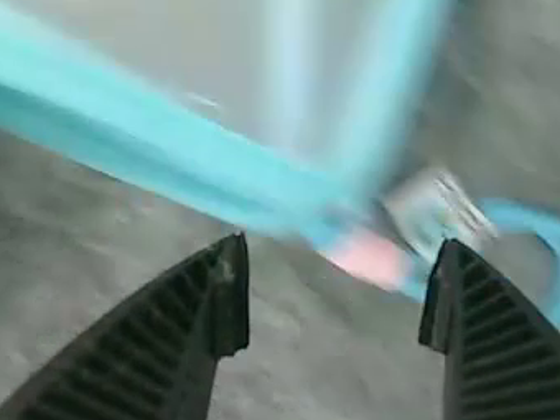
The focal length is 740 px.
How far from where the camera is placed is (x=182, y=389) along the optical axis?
99mm

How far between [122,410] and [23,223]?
19.1 cm

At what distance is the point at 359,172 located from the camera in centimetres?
19.7

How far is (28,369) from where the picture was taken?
0.281 metres

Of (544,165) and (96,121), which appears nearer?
(96,121)

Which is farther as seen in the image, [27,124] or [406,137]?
[406,137]

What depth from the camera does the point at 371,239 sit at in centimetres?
26.4

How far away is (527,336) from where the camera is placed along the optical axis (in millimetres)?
105

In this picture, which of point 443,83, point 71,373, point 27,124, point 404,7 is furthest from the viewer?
point 443,83

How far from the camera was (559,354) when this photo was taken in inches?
3.99

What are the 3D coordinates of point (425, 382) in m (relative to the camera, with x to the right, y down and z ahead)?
(0.055, 0.065, 0.283)

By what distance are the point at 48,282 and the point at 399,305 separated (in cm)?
12.7

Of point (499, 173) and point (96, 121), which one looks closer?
point (96, 121)

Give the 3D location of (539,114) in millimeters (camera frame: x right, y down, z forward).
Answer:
(95, -35, 265)

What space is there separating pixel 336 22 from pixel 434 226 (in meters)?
0.092

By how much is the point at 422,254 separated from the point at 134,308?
0.589 ft

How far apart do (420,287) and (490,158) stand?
2.12 inches

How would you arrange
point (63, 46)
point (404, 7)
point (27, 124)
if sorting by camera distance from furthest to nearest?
point (404, 7) > point (27, 124) > point (63, 46)

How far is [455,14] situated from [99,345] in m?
0.198

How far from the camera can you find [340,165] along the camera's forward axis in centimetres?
19.4

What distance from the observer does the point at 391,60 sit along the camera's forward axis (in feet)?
0.678

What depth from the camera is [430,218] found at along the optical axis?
0.890 feet

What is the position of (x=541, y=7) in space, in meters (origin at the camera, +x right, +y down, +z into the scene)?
(0.093, -0.072, 0.257)
